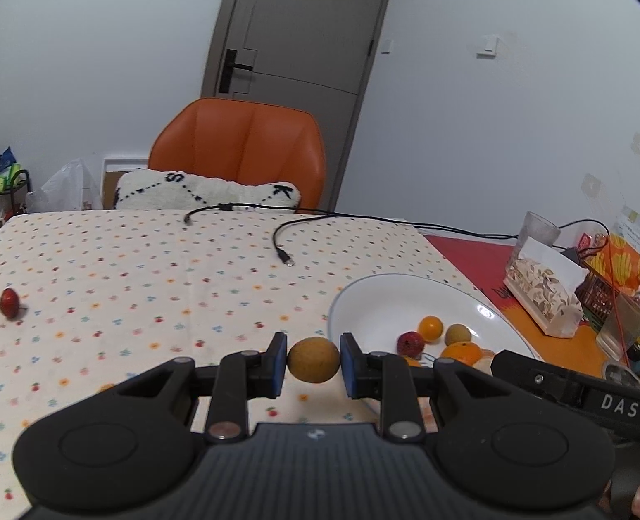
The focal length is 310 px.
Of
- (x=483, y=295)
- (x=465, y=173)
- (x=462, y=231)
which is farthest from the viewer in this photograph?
(x=465, y=173)

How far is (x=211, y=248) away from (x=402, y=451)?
1.090 ft

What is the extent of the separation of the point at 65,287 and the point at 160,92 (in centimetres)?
141.0

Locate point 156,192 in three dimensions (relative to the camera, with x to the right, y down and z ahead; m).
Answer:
(-0.382, -0.161, 0.636)

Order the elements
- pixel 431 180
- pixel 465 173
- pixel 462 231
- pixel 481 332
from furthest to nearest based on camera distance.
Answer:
1. pixel 431 180
2. pixel 465 173
3. pixel 462 231
4. pixel 481 332

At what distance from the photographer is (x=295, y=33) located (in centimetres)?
126.6

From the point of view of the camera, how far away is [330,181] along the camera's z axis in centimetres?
180.1

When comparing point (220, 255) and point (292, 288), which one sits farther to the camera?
point (220, 255)

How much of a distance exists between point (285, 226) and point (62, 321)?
32.1 centimetres

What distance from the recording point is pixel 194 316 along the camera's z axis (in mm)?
243

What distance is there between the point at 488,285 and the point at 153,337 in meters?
0.46

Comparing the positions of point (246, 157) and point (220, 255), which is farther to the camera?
point (246, 157)

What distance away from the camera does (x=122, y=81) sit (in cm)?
108.9

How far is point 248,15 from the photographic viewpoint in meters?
1.13

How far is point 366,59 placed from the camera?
1461 millimetres

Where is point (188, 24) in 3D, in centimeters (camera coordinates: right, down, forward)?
(-63.0, -115.1, 106.4)

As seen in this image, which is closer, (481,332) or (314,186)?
(481,332)

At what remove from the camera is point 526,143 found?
742 millimetres

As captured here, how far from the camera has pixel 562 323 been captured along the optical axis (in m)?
0.34

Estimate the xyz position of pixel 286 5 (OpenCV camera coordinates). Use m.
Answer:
(-0.166, -1.298, 1.161)

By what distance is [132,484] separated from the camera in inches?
1.43

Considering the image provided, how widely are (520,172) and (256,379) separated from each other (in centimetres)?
98.7

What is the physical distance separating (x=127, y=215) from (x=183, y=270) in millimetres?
167
